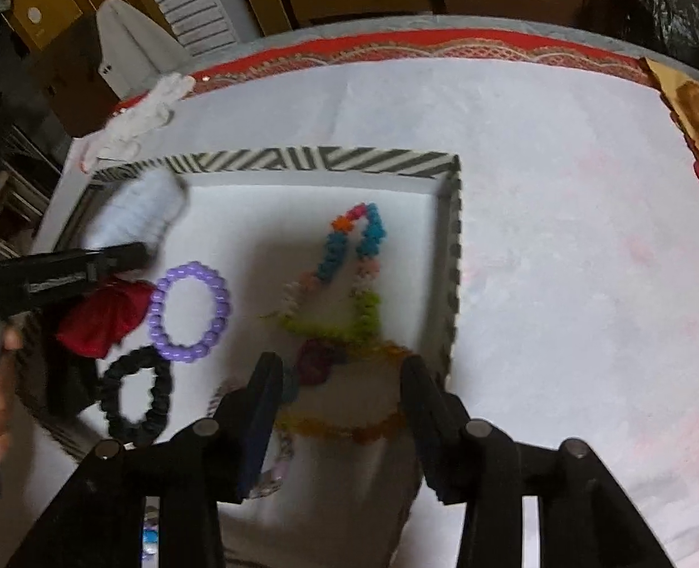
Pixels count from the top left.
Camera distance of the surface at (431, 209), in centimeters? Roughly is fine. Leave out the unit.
20
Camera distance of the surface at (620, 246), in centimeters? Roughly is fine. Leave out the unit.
16
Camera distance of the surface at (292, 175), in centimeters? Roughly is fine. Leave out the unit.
21
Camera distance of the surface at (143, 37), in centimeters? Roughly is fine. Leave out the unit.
58
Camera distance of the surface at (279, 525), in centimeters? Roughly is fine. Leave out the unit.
14
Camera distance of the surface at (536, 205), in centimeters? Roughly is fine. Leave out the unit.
19
